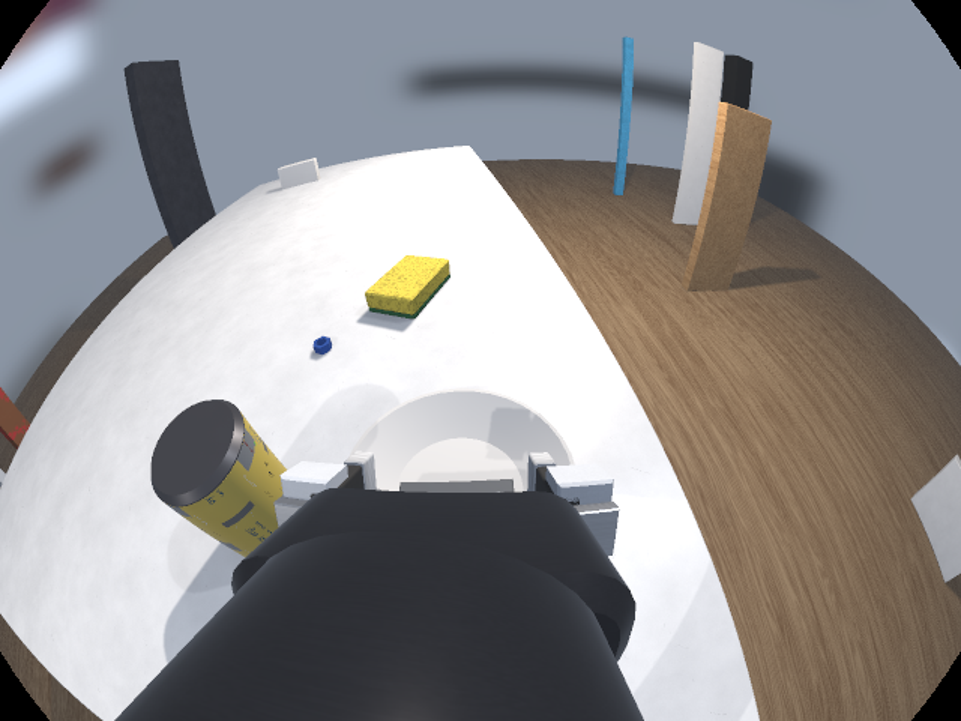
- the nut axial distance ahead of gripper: 9.3 inches
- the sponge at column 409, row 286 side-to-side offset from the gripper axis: left: 2.6 inches
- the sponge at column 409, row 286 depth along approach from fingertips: 10.4 inches
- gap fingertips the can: 4.6 inches
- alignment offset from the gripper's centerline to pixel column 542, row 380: right: 2.9 inches, then up: 1.1 inches
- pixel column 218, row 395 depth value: 12.6 inches
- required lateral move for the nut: left
